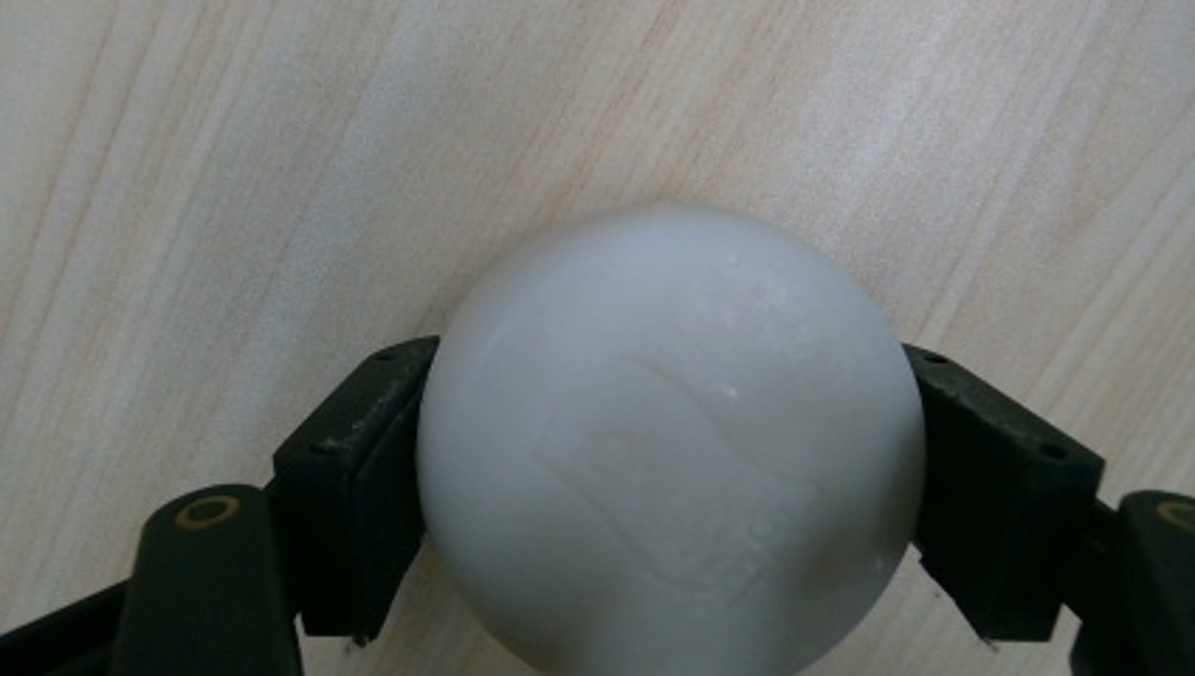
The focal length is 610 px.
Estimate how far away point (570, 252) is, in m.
0.073
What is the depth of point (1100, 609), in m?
0.063
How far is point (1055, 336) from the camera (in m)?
0.110
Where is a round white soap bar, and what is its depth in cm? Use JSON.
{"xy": [675, 457], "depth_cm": 6.9}
